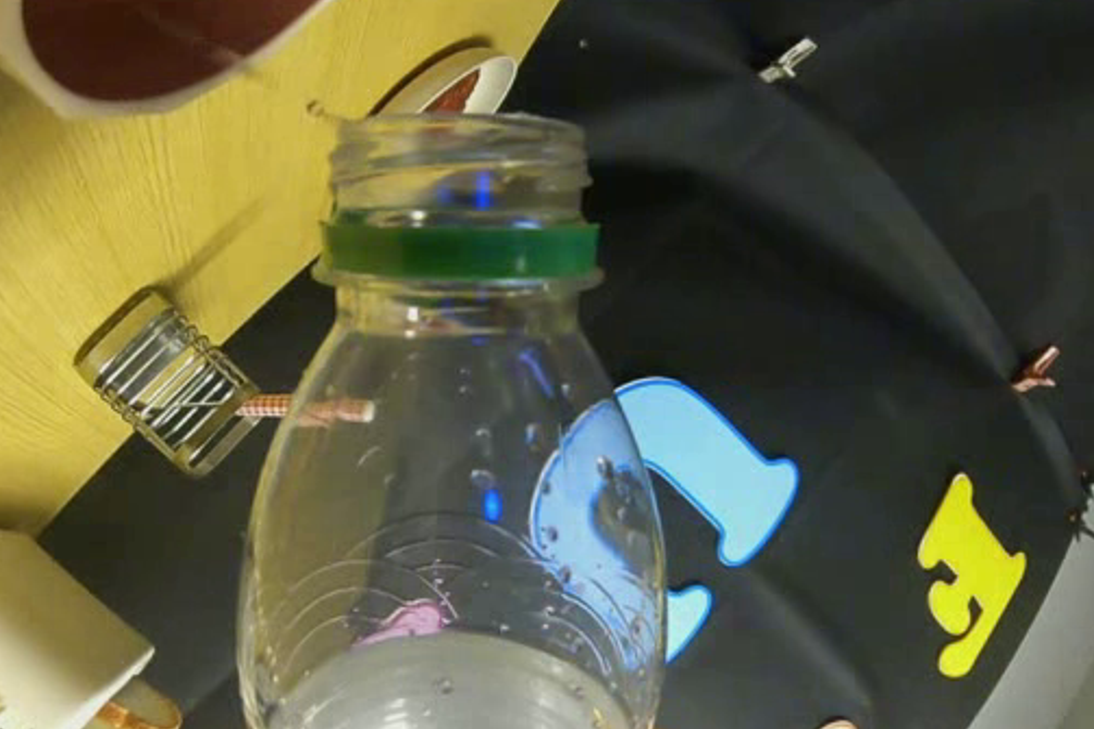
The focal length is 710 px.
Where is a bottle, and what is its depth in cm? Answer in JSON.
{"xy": [451, 540], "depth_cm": 8.2}
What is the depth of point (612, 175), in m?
0.846
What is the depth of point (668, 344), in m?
0.824
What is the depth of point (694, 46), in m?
0.833
